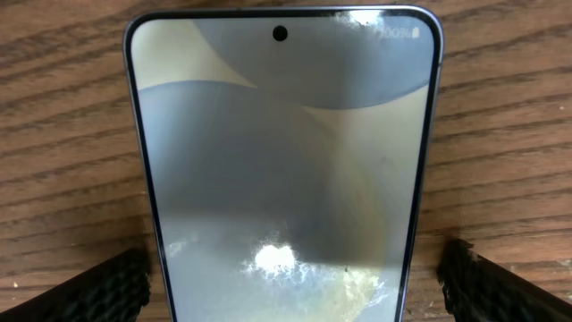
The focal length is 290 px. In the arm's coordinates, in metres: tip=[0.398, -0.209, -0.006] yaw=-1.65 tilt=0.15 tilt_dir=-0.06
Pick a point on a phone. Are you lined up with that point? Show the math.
Phone: pixel (282, 94)
Spot straight below the gripper: (283, 264)
Gap right in the image ≈ -0.001 m
Gap up in the image ≈ 0.055 m
Image right, in the arm's axes = (cos(yaw), sin(yaw)) = (cos(-1.65), sin(-1.65)) = (-0.079, -0.997)
Image up, in the arm's axes = (-sin(yaw), cos(yaw)) = (0.997, -0.079)
Move = gap right × image right + gap up × image up = -0.001 × (-0.079, -0.997) + 0.055 × (0.997, -0.079) = (0.055, -0.003) m
New position = tip + move = (0.398, -0.209) + (0.055, -0.003) = (0.453, -0.212) m
Distance to move = √(0.055² + (-0.003)²) = 0.055 m
Lined up (within 0.02 m)? 0.055 ≥ 0.02, so no
